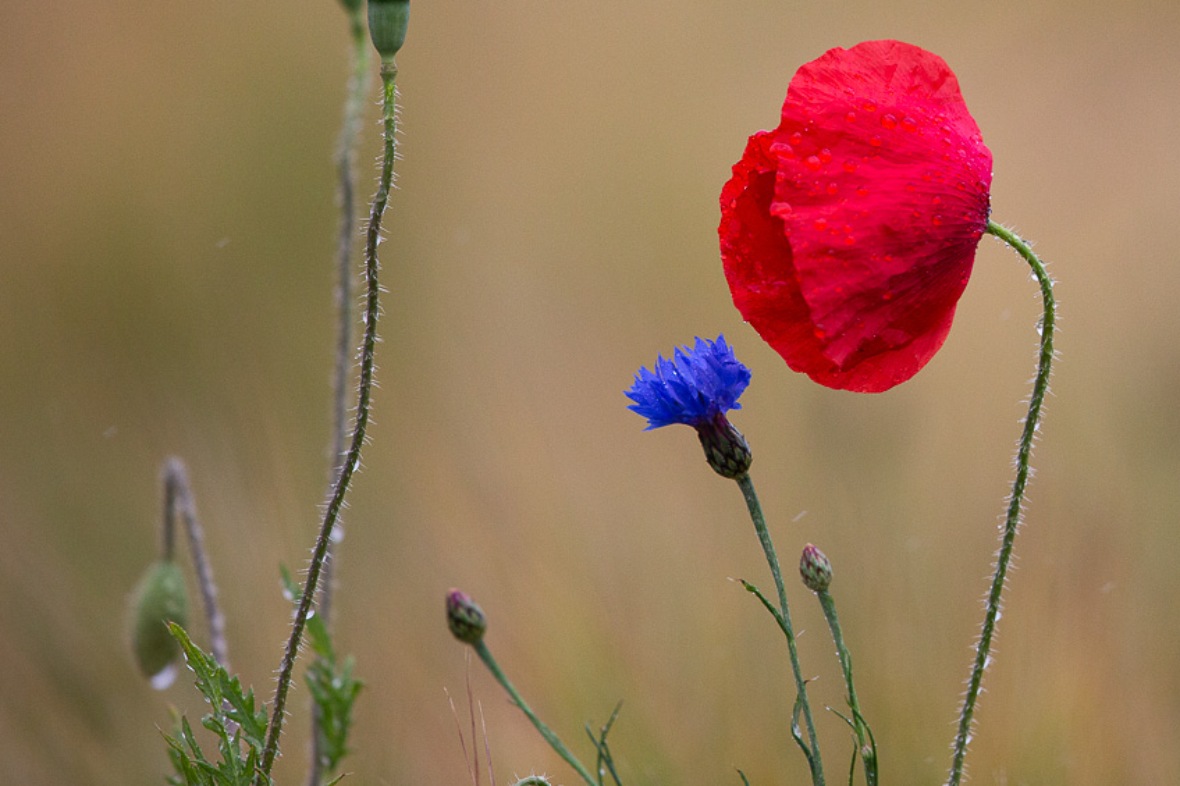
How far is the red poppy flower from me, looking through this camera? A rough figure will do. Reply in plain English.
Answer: From the viewpoint of this photo, the red poppy flower is 252 mm away.
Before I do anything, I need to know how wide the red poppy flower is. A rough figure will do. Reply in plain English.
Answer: The real-world width of the red poppy flower is close to 54 mm.
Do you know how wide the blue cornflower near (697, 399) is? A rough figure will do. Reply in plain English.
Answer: The blue cornflower near (697, 399) measures 19 mm across.
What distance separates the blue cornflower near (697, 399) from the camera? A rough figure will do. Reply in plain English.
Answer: From the viewpoint of this photo, the blue cornflower near (697, 399) is 270 mm away.
